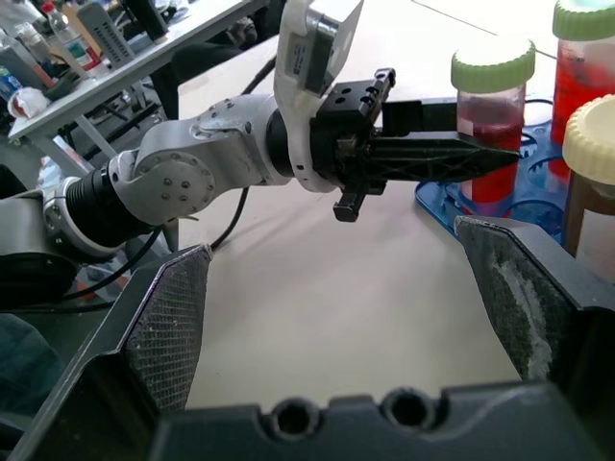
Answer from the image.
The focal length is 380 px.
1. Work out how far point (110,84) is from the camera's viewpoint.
41.1 inches.
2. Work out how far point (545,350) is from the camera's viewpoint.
2.6 inches.
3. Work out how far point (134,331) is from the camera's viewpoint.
2.5 inches.
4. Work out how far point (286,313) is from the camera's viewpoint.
10.3 inches.
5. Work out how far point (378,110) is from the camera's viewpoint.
8.7 inches.
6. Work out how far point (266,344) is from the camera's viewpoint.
9.9 inches.
